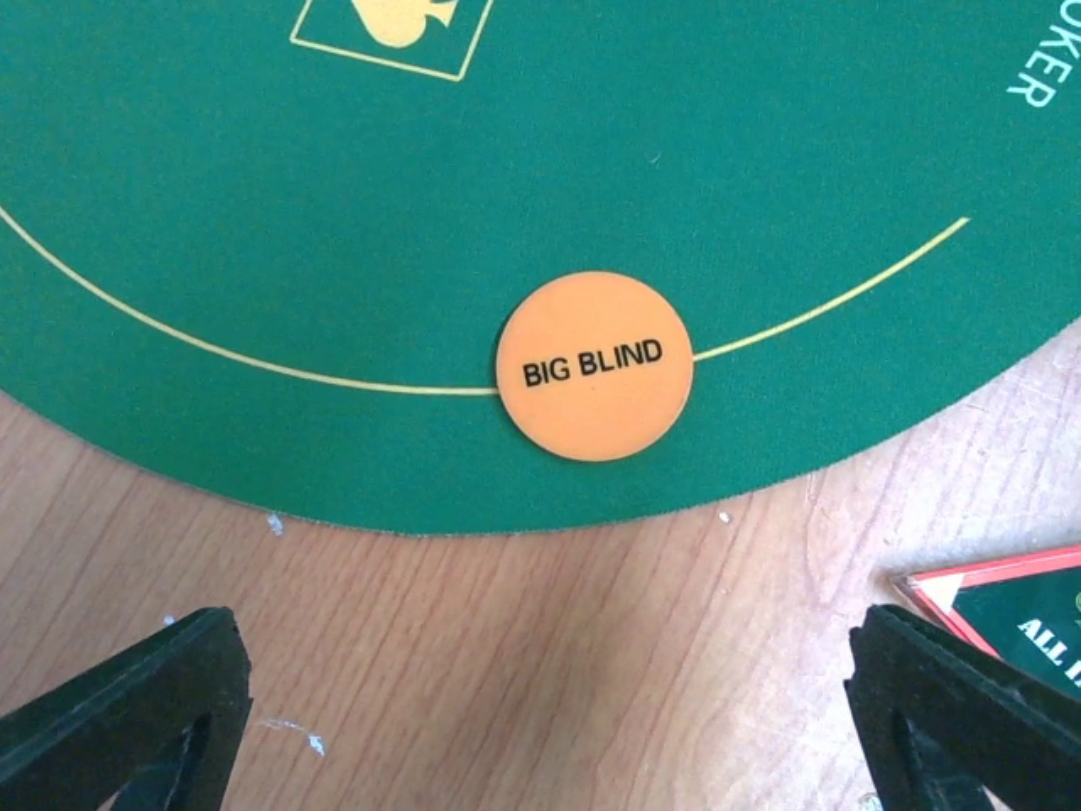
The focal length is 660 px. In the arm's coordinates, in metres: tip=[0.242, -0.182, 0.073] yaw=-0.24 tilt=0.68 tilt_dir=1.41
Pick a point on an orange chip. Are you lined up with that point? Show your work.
Orange chip: at (595, 359)
Going straight down, the gripper lands at: (561, 618)
Error right in the image ~ 0.010 m
Error up in the image ~ 0.062 m
Image right, in the arm's axes = (cos(yaw), sin(yaw)) = (cos(-0.24), sin(-0.24)) = (0.971, -0.238)
Image up, in the arm's axes = (-sin(yaw), cos(yaw)) = (0.238, 0.971)
Move = error right * image right + error up * image up = 0.010 * (0.971, -0.238) + 0.062 * (0.238, 0.971) = (0.024, 0.058) m
Target = tip + move = (0.242, -0.182) + (0.024, 0.058) = (0.266, -0.124) m
Length of the move = sqrt(0.024**2 + 0.058**2) = 0.063 m
Lined up (within 0.02 m)? 0.063 >= 0.02, so no
